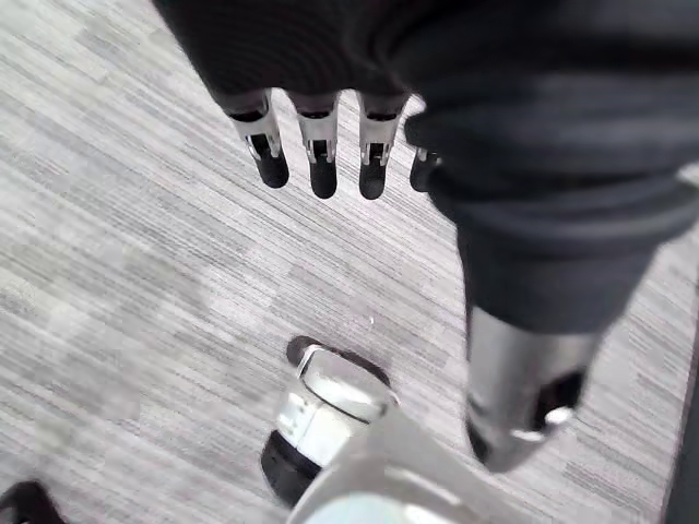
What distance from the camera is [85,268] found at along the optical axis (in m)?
0.51

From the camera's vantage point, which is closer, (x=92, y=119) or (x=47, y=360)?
(x=47, y=360)

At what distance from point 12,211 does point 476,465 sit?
0.86m

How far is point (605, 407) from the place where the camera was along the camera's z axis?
0.69 m

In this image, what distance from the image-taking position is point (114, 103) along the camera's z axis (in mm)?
563

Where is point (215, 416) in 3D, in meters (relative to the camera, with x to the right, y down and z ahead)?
(-0.221, 0.224, 0.512)

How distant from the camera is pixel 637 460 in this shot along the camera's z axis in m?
0.68

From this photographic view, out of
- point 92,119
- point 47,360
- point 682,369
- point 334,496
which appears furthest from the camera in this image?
point 682,369

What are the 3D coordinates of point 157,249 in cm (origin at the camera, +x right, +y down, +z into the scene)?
(-32.4, -3.5, 53.5)

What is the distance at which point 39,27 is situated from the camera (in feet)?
1.83

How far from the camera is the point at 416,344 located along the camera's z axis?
61.4 centimetres

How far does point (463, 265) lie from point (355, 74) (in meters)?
0.05

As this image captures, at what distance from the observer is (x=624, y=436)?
2.240ft

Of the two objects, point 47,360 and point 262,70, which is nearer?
point 262,70

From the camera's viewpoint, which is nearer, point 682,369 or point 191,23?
point 191,23

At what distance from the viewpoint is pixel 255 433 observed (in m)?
0.52

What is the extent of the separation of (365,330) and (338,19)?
0.55 metres

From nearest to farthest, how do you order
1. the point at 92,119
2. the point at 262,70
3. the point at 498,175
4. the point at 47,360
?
the point at 498,175 < the point at 262,70 < the point at 47,360 < the point at 92,119

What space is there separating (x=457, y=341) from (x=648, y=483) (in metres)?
0.50

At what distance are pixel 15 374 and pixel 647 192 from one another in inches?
27.24

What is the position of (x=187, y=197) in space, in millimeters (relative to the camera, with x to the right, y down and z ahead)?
(-291, -126, 563)

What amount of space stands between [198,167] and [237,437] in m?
0.45

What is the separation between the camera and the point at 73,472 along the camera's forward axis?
0.47 meters
